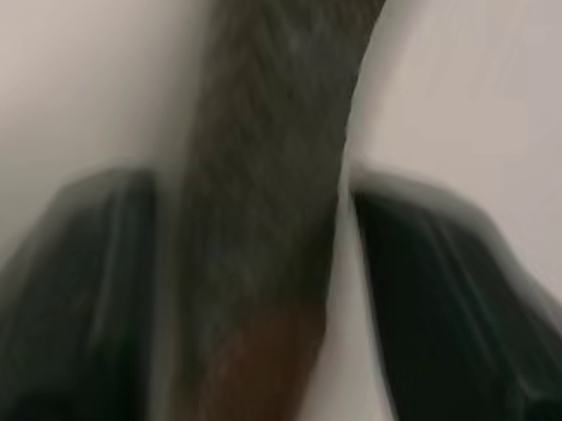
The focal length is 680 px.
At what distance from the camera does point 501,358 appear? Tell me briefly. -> Relative to the camera, point 501,358 sits at a depth of 6.5 cm.
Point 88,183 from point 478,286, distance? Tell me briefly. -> The distance of point 88,183 from point 478,286 is about 5.1 cm.
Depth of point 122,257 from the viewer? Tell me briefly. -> Along the camera's viewing axis, point 122,257 is 6.8 cm out.
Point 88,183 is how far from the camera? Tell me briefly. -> Relative to the camera, point 88,183 sits at a depth of 8.9 cm.
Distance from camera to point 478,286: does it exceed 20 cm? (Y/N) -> N
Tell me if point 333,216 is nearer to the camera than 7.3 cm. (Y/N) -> N
